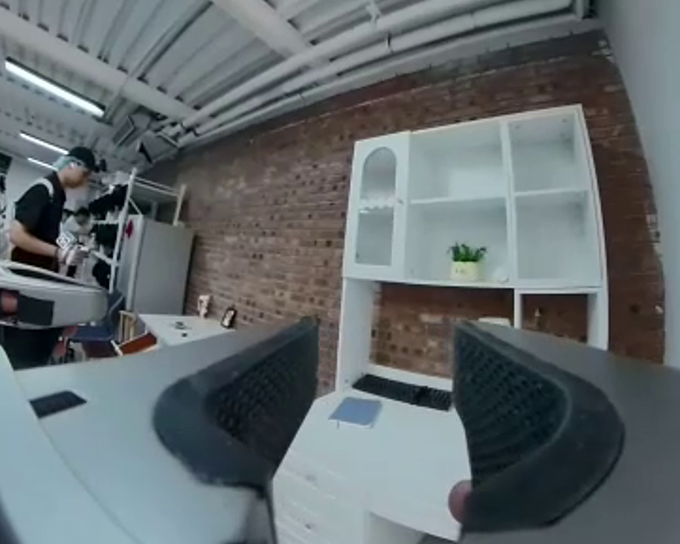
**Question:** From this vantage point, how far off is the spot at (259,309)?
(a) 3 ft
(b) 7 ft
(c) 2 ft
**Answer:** b

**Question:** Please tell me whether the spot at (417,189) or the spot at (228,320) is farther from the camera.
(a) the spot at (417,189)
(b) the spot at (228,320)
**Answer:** b

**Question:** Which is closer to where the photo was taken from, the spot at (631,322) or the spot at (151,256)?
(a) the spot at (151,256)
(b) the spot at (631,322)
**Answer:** b

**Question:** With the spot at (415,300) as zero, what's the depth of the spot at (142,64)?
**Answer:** 2 ft.

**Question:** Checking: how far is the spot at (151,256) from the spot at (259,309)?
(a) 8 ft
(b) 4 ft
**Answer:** b

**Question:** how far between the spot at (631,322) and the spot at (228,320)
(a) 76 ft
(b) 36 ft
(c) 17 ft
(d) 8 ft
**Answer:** d

